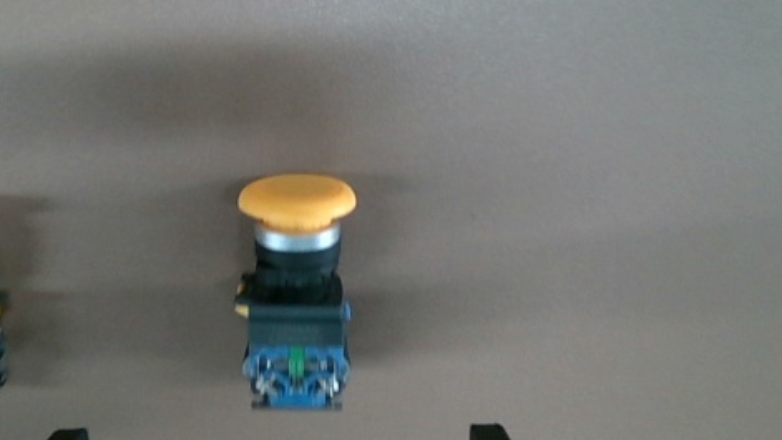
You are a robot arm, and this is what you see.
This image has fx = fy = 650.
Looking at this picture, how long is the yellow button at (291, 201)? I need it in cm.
Somewhere around 4.0 cm.
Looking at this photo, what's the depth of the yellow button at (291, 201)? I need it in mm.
Approximately 219 mm.
